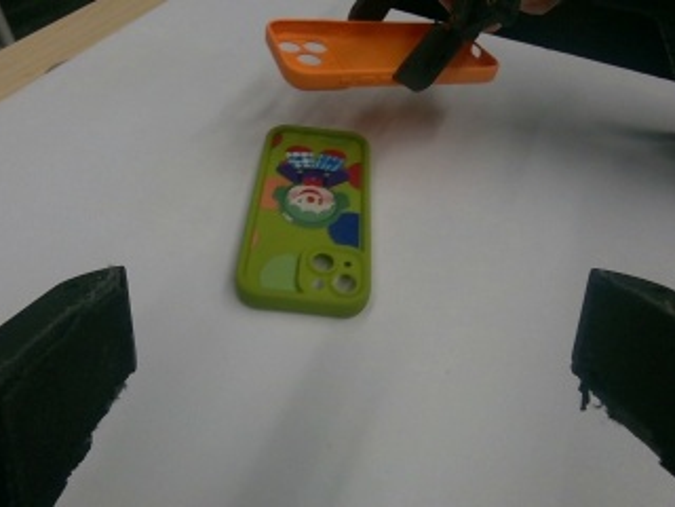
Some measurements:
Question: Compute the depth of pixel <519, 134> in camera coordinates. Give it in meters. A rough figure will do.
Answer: 0.38

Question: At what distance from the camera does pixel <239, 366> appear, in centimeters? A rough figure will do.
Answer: 23

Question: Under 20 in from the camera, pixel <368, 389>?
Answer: Yes

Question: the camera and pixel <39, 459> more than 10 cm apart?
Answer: No

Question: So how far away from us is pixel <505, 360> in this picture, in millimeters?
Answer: 251

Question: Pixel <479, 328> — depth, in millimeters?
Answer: 261

